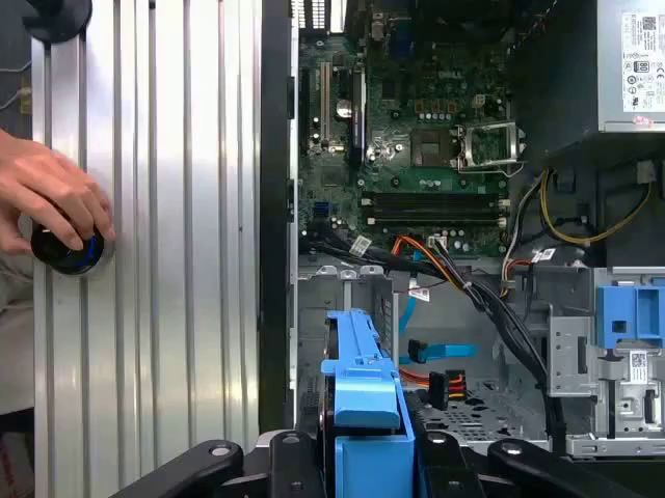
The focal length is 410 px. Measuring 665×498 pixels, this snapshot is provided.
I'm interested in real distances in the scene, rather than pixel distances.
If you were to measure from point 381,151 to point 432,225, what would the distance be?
0.322 feet

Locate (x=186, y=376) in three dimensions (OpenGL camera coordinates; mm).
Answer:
(-163, -139, -466)

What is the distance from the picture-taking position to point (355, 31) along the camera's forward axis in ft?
1.47

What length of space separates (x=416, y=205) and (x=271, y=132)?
20.4cm

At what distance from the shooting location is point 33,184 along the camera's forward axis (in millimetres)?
383

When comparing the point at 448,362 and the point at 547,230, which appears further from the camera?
the point at 448,362

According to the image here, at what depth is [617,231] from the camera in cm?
42.8

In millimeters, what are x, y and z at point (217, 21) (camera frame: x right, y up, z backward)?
(-130, 270, -475)

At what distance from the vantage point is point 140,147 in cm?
46.8

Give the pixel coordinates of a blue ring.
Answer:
[68, 250]

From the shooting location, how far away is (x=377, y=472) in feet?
0.35

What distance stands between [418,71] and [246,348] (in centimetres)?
36.6

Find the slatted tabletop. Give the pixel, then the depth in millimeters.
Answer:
(167,260), 468 millimeters

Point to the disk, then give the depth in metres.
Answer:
[364,389], 0.117 metres

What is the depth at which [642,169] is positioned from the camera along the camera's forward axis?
391mm

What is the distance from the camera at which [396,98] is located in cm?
45.6

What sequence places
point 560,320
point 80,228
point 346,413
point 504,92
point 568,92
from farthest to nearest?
point 504,92, point 80,228, point 568,92, point 560,320, point 346,413

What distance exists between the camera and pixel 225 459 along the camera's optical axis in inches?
4.00

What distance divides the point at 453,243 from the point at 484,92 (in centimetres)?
17.2

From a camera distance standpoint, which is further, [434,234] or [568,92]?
[434,234]
